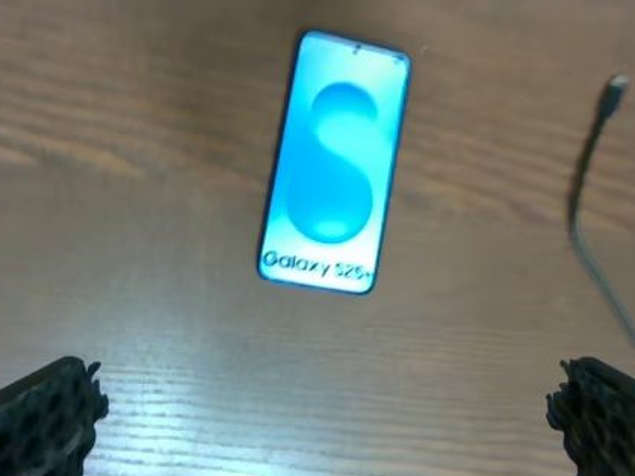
Does the phone surpass 3 cm in width? True or false?
Answer:
true
How long is the phone, as best you can tell, in cm?
Answer:
approximately 15.6 cm
